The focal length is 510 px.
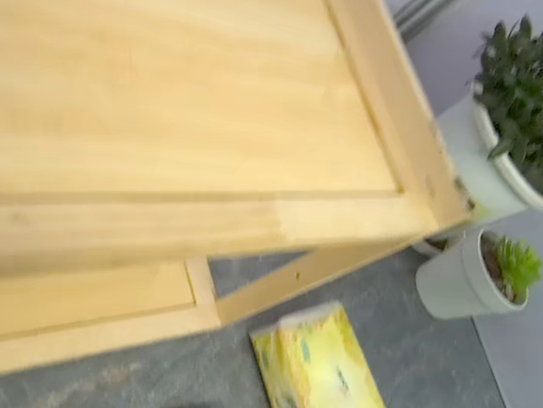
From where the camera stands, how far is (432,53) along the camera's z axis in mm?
877

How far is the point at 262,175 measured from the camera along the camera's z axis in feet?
0.71

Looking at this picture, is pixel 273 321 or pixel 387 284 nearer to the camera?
pixel 273 321

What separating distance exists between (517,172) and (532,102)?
0.07 meters

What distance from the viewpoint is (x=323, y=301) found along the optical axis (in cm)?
54.2

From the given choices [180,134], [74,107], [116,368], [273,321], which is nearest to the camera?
[74,107]

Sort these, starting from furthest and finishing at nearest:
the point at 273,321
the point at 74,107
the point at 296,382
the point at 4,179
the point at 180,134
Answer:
the point at 273,321, the point at 296,382, the point at 180,134, the point at 74,107, the point at 4,179

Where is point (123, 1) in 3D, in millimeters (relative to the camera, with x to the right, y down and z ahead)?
(-60, -75, 201)

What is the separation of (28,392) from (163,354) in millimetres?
111

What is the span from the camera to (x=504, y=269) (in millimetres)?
626

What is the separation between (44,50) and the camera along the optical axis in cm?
16.5

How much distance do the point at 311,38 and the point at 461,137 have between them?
15.57 inches

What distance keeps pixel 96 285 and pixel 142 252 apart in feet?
0.70

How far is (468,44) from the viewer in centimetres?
84.1

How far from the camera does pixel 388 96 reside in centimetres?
30.3

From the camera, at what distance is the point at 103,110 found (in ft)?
0.56

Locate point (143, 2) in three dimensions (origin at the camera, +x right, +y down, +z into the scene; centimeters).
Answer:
(-5.4, -7.6, 20.8)

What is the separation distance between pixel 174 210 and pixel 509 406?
2.341 feet

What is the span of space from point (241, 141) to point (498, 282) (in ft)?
1.61

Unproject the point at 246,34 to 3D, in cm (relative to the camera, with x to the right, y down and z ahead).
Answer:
(-1.4, -7.3, 24.9)

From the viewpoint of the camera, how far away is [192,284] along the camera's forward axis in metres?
0.41

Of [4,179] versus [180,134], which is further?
[180,134]

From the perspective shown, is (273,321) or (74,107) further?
(273,321)
